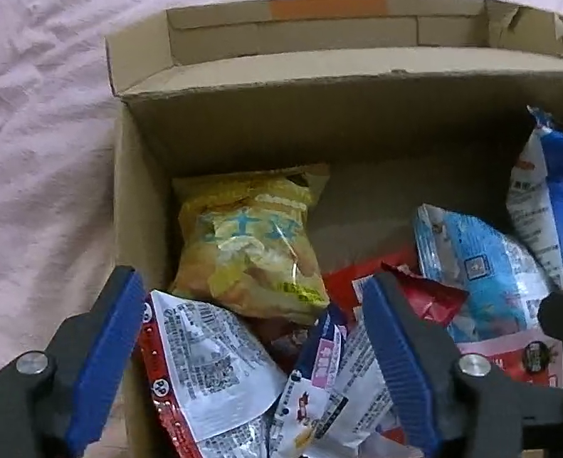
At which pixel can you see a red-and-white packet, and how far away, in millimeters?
(207, 386), 159 millimeters

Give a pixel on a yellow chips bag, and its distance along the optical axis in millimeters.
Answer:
(250, 236), 201 millimeters

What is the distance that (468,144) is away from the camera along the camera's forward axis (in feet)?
0.855

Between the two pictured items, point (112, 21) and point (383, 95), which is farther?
point (112, 21)

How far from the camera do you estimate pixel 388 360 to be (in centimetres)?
10.0

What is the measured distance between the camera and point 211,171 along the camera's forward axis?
254 millimetres

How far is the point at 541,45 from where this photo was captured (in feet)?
0.865

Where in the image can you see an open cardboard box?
[136,208]

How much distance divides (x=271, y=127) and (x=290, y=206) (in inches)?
1.58

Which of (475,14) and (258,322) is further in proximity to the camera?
(475,14)

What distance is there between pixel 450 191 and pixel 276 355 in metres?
0.152

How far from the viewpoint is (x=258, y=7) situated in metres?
0.316

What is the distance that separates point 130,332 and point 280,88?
0.394 feet

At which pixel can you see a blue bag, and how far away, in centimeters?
(556, 201), 19.5 centimeters

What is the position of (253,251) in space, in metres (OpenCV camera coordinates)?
(-0.013, 0.010, 0.200)

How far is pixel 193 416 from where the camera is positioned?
152mm

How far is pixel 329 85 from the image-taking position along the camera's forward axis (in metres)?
0.181

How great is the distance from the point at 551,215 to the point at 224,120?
0.172 metres

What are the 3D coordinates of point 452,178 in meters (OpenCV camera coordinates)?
(0.114, -0.031, 0.275)

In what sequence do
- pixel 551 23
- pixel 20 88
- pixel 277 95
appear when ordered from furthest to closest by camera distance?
1. pixel 20 88
2. pixel 551 23
3. pixel 277 95

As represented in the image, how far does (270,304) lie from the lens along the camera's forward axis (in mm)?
202
